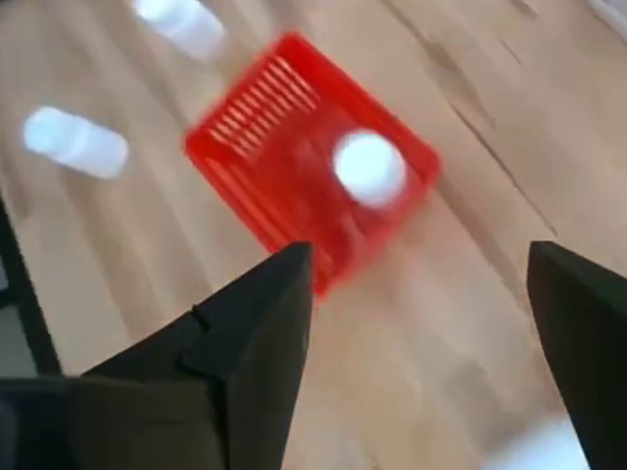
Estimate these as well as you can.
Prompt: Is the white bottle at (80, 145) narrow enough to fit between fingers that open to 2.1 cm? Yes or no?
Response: no

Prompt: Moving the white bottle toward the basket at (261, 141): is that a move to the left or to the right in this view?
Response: right

